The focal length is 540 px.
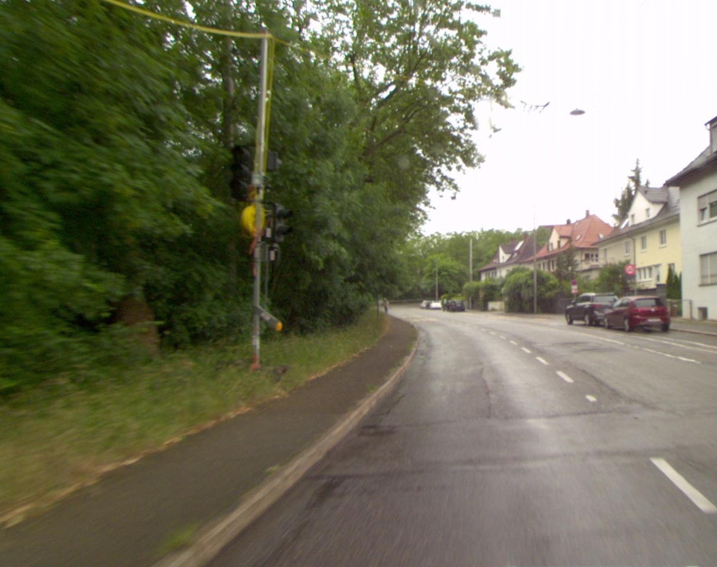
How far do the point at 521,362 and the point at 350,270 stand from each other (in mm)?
7094

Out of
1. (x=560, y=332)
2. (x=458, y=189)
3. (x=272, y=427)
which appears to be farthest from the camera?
(x=458, y=189)

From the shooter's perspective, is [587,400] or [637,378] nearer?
[587,400]

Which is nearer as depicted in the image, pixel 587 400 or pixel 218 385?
pixel 587 400

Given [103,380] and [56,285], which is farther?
[103,380]

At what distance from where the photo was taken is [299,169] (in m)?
11.4

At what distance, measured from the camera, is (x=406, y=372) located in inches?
471

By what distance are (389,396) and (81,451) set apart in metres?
4.95

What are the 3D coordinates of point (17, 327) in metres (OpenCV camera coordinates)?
(-2.98, 0.43, 6.09)

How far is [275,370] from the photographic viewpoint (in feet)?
35.7

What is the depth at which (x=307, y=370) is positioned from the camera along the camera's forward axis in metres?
11.2

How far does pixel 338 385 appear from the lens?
10.4 meters

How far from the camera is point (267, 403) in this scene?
8635mm

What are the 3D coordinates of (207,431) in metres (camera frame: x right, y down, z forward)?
(-1.62, 1.75, 7.00)

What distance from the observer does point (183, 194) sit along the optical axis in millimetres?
7287

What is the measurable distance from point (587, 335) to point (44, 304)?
706 inches

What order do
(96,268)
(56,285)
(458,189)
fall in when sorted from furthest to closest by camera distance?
(458,189) > (96,268) > (56,285)

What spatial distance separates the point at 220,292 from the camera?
12.1 meters

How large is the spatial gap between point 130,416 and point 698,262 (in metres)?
25.7

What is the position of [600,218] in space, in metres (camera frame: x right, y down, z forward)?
(30.66, -8.39, 62.67)

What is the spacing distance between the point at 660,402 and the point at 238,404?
5998 mm

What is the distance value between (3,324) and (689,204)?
89.6 feet

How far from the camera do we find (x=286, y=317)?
1915cm
